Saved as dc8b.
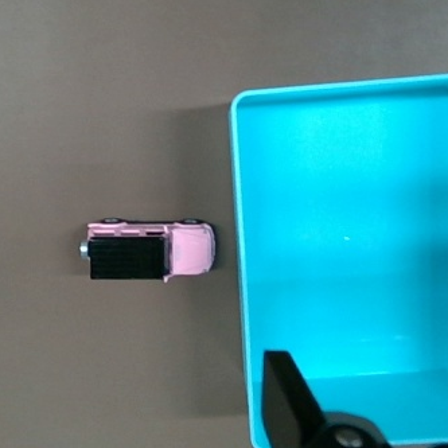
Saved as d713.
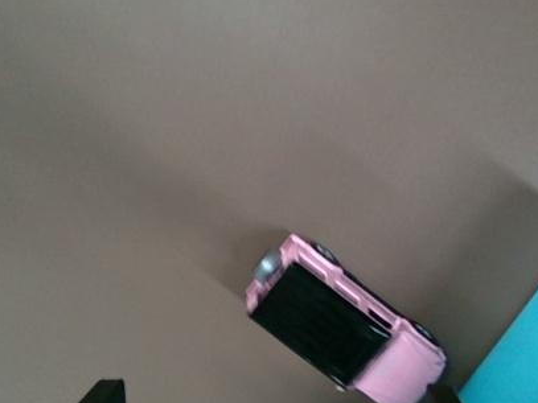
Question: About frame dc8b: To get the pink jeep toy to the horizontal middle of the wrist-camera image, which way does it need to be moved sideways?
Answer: right

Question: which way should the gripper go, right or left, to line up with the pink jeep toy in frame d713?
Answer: right

